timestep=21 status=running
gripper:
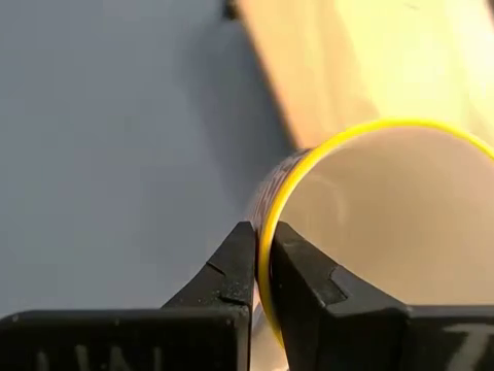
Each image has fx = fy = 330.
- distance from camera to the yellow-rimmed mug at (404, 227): 13.4 cm.
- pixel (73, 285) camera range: 25.7 cm.
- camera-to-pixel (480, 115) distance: 27.6 cm.
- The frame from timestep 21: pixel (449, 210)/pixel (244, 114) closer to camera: Pixel (449, 210).
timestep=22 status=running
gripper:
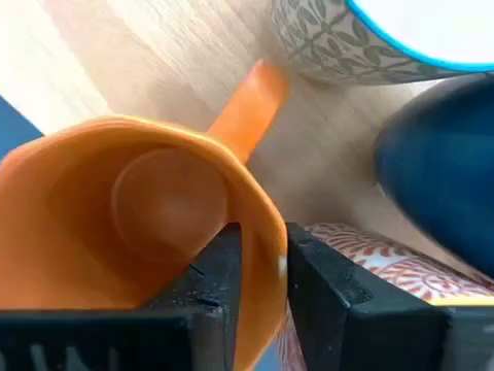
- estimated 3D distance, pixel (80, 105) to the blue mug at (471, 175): 17.0 cm.
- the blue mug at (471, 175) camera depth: 10.0 cm.
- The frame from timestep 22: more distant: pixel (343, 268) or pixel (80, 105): Pixel (80, 105).
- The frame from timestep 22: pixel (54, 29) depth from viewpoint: 16.1 cm.
